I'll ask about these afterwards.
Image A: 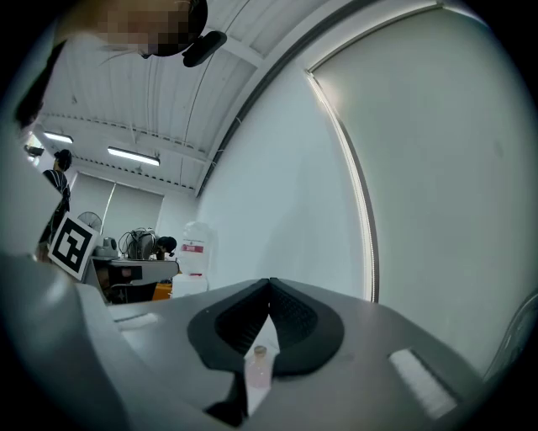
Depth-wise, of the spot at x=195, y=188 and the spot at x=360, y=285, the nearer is the spot at x=360, y=285.
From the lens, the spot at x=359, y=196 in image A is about 35.7 cm away.
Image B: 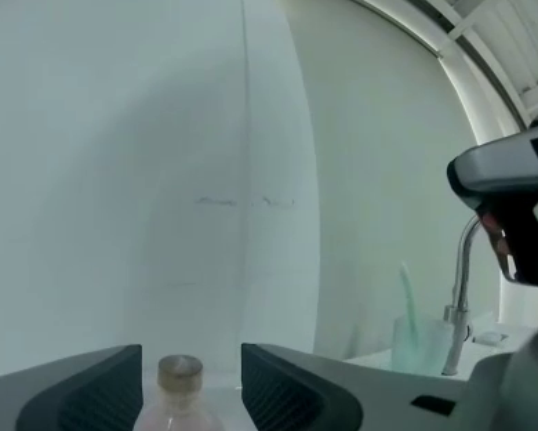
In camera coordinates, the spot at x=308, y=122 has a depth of 30.3 cm.
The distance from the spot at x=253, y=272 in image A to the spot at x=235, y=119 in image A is 190.4 cm.
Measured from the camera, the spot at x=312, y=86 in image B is 61.5 cm away.
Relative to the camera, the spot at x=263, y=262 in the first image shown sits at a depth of 42.6 cm.
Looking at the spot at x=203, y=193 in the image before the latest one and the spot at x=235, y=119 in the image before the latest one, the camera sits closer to the spot at x=235, y=119 in the image before the latest one.
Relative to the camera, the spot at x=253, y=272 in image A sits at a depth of 46.0 cm.
